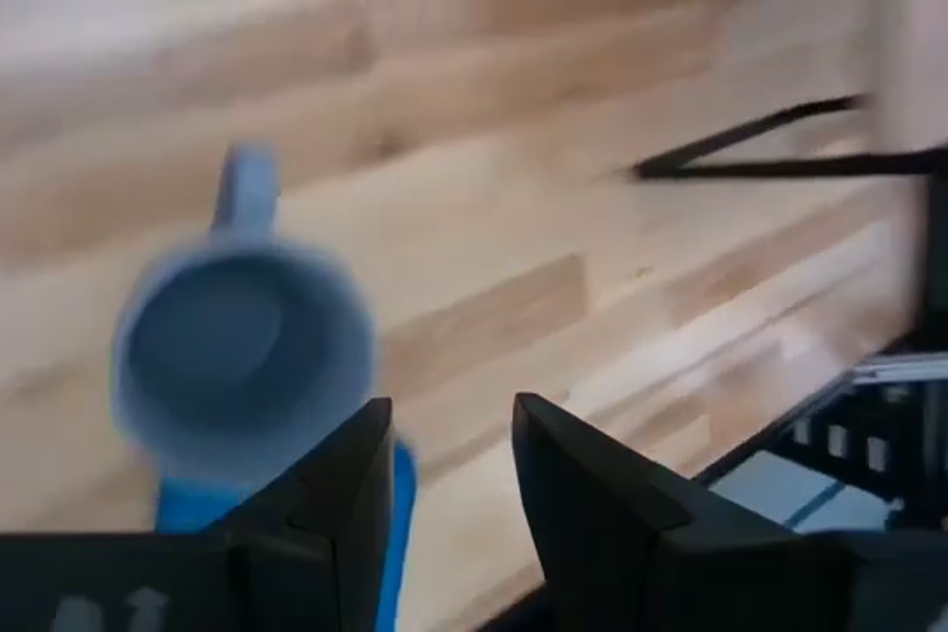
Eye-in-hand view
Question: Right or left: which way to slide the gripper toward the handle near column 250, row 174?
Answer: left

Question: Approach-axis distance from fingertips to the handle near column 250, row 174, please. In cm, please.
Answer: 10 cm

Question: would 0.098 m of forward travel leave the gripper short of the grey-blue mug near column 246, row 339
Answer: yep

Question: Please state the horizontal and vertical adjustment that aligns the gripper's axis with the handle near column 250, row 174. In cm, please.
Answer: left by 6 cm, up by 4 cm

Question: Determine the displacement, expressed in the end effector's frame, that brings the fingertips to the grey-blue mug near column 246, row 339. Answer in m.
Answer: left by 0.09 m, down by 0.05 m, forward by 0.16 m

